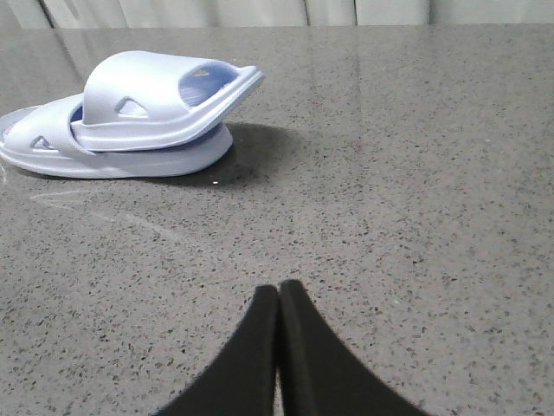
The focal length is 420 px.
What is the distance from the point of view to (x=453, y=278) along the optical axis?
0.765 ft

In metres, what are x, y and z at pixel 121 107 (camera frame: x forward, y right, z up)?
(0.319, -0.119, 0.068)

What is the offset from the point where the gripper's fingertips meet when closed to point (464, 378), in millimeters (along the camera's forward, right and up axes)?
(74, 82, -48)

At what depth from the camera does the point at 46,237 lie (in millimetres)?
328

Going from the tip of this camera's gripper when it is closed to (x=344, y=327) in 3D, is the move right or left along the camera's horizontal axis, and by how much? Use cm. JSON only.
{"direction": "right", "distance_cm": 3.3}

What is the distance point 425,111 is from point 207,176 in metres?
0.198

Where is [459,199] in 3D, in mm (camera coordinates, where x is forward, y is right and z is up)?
(280, 118, 0)

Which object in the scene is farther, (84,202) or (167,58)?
(84,202)

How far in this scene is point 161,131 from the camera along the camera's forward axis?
305 millimetres

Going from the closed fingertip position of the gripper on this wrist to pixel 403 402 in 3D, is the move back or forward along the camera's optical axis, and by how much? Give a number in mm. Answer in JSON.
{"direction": "back", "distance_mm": 54}

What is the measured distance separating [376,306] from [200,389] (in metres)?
0.174

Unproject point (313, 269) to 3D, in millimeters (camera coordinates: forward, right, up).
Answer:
(256, 20, -42)

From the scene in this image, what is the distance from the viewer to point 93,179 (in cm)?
38.5

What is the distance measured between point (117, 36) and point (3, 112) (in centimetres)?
26.7

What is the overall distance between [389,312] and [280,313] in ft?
0.476

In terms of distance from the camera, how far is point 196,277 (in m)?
0.267

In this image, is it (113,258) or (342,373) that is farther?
(113,258)

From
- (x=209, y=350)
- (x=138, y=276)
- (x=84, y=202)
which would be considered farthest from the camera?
(x=84, y=202)

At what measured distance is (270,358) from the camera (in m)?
0.078

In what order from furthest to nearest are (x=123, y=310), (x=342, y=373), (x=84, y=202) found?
(x=84, y=202) → (x=123, y=310) → (x=342, y=373)

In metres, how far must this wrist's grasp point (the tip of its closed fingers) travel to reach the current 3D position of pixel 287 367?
0.030

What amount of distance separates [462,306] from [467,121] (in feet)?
0.611

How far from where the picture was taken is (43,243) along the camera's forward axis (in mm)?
322

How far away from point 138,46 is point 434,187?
0.560 m

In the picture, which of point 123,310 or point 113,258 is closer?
point 123,310

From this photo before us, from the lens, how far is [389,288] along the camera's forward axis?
23.6 cm

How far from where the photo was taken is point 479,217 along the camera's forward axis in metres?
0.265
